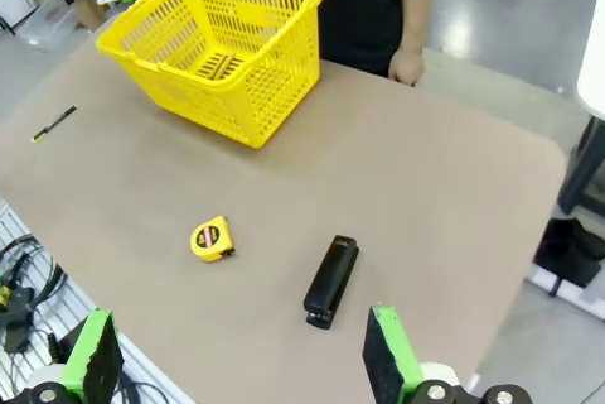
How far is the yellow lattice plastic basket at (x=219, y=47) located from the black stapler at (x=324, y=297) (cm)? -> ~60.1 cm.
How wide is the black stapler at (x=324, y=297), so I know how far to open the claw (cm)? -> ~3.8 cm.
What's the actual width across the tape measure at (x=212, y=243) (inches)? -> ~2.4 in.
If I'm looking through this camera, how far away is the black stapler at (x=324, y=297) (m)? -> ~0.540 m.
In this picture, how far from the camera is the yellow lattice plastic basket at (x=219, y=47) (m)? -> ~0.945 m.
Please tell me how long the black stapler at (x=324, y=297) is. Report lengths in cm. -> ~11.9 cm.
